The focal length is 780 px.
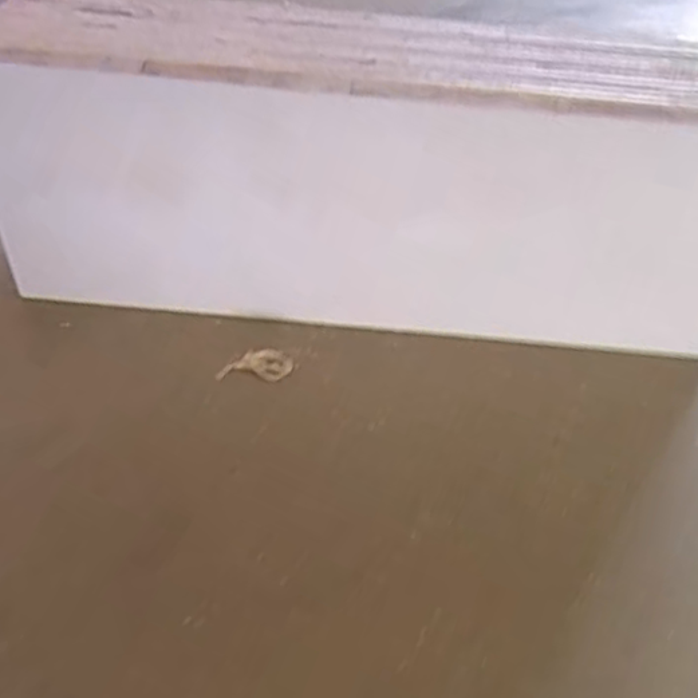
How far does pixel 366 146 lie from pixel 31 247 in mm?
173

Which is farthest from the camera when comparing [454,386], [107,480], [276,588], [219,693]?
[454,386]

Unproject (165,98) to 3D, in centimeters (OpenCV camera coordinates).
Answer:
(-7.6, -10.5, 33.1)

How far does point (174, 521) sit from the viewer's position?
0.315 meters

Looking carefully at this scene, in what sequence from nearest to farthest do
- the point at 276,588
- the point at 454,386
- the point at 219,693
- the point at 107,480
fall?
the point at 219,693 < the point at 276,588 < the point at 107,480 < the point at 454,386

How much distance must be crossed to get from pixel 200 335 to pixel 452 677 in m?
0.213

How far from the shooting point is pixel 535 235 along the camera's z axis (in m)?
0.358

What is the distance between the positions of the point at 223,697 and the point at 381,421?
0.142 m

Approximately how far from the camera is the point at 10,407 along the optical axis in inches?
14.12

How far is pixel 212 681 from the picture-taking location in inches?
10.46

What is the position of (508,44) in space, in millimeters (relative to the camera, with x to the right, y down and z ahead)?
(75, -143, 362)

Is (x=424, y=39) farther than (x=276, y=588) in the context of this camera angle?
Yes

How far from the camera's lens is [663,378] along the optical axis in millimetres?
382

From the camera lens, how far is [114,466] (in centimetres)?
33.5

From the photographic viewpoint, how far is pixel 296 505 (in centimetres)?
32.3

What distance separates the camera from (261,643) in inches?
10.88

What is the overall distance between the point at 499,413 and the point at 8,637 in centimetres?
21.8

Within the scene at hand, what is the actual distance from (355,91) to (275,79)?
33mm

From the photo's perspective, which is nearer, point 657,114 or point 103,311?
point 657,114

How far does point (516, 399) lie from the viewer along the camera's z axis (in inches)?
14.51

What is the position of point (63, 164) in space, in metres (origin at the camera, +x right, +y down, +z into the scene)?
(-0.126, -0.082, 0.354)

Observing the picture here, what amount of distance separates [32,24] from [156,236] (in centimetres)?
10.5

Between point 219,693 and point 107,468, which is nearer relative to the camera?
point 219,693
